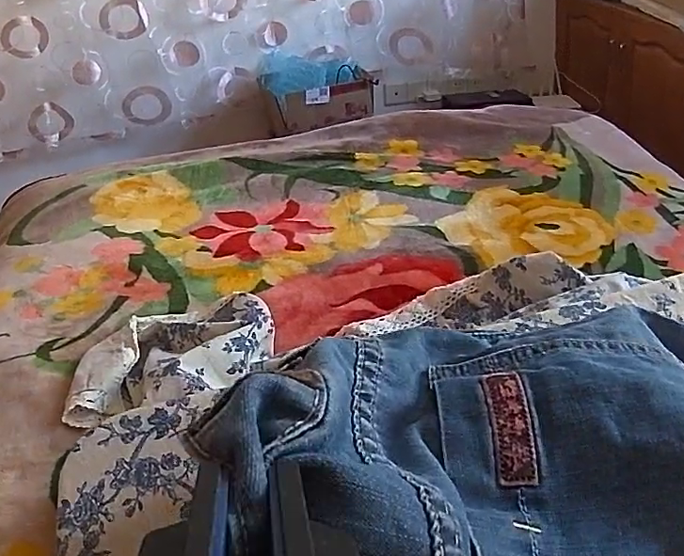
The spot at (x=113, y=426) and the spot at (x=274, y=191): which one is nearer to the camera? the spot at (x=113, y=426)
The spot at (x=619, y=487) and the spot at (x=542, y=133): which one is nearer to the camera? the spot at (x=619, y=487)
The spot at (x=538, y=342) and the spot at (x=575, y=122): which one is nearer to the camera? the spot at (x=538, y=342)
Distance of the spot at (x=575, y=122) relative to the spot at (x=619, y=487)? roughly 1.37 m
